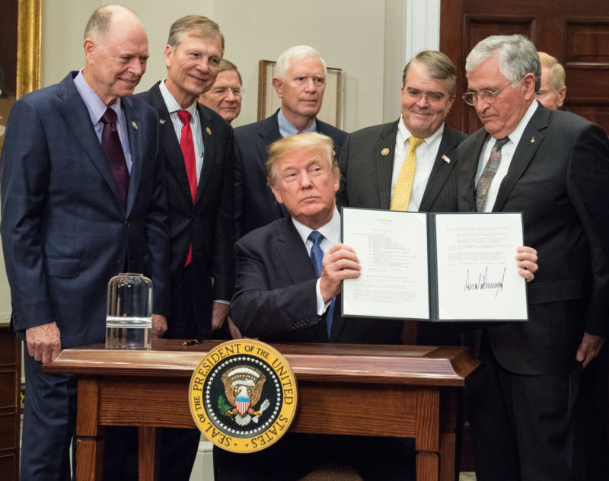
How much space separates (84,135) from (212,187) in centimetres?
77

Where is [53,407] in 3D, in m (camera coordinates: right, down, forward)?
(-0.88, 0.58, 2.85)

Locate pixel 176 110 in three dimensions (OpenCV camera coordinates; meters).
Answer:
(-0.56, -0.57, 3.59)

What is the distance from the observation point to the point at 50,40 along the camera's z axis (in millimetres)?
5703

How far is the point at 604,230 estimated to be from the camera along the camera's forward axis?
2768mm

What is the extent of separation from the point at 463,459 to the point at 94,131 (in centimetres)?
295

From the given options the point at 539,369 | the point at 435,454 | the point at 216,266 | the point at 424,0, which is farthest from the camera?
the point at 424,0

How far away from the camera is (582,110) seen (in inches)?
192

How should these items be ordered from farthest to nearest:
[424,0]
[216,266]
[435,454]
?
[424,0] > [216,266] > [435,454]

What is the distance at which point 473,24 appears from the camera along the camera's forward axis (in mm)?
4887

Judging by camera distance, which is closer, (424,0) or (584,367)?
(584,367)

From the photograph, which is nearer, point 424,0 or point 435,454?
point 435,454

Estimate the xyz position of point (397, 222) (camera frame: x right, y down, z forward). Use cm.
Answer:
(28, -5, 245)

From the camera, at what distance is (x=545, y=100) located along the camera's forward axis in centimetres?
396

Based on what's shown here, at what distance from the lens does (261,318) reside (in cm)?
264

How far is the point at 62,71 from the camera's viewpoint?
5738 millimetres

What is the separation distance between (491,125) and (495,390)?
0.96 metres

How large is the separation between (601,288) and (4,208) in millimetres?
2053

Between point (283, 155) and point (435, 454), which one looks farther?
point (283, 155)

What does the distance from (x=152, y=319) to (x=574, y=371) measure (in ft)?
5.17

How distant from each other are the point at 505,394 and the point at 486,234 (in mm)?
689

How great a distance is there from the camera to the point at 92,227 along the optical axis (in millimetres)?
2902

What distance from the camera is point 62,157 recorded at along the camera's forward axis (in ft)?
9.46
